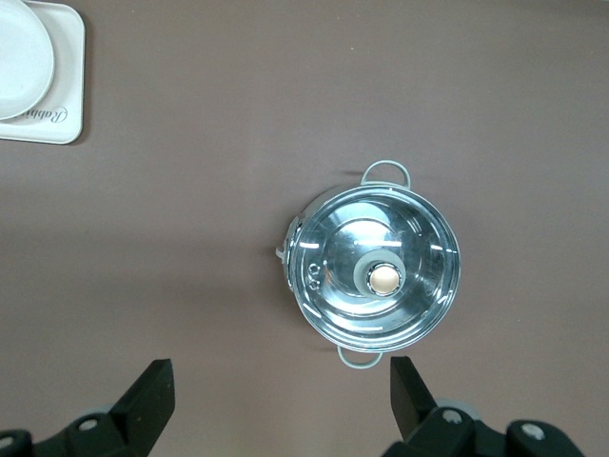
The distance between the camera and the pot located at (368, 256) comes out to 19 in.
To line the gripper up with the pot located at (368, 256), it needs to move 4 in right.
